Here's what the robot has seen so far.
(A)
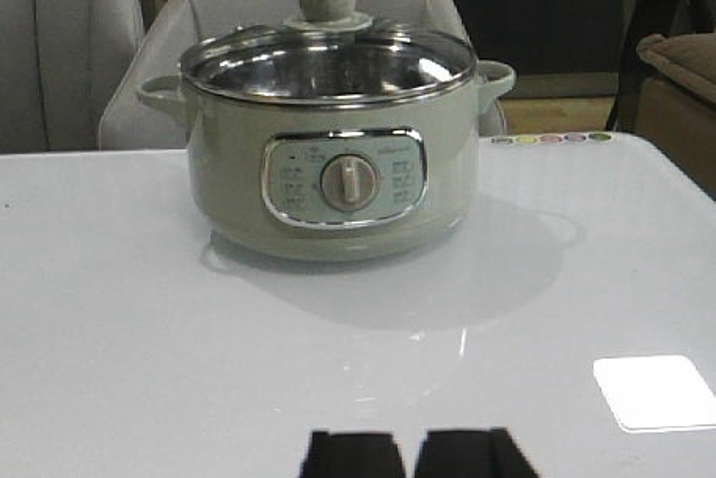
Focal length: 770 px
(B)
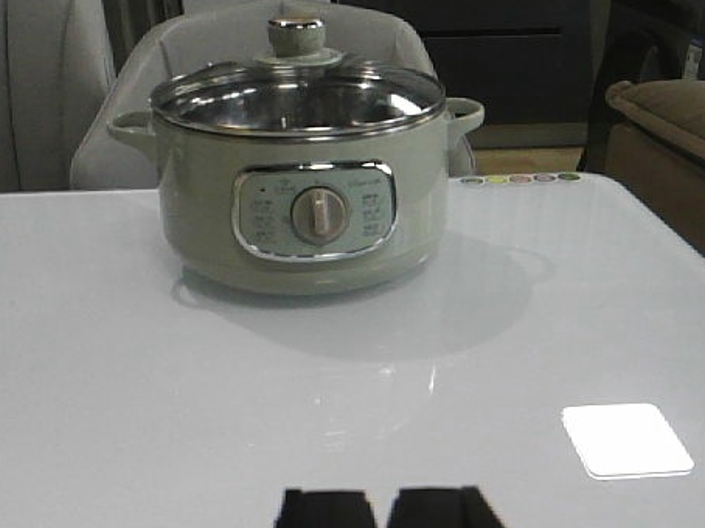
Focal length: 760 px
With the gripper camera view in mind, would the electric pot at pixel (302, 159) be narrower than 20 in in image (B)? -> yep
